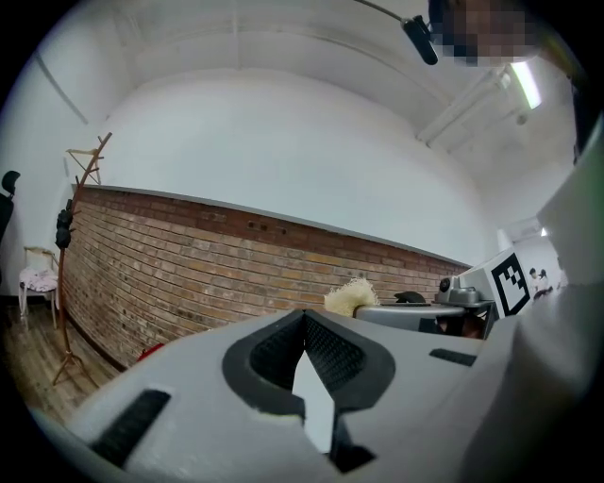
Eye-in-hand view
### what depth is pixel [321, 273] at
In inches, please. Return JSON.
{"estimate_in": 32.5}

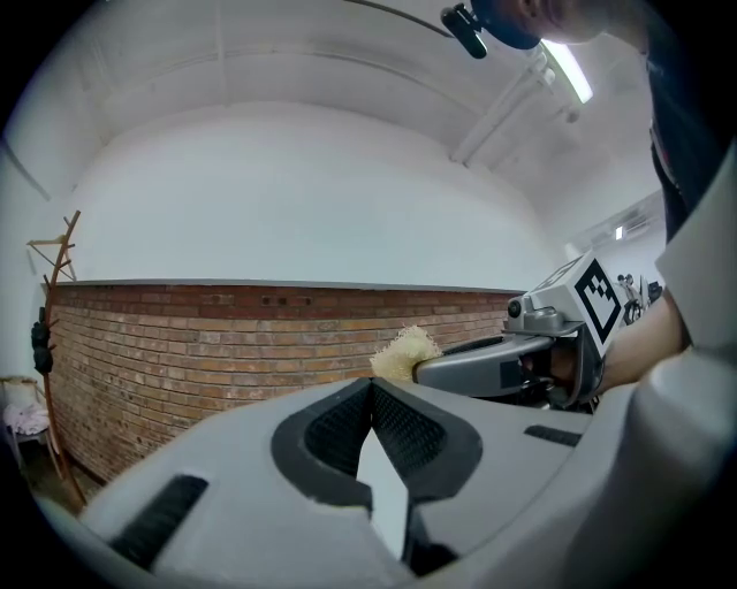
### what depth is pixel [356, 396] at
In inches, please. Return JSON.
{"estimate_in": 3.5}

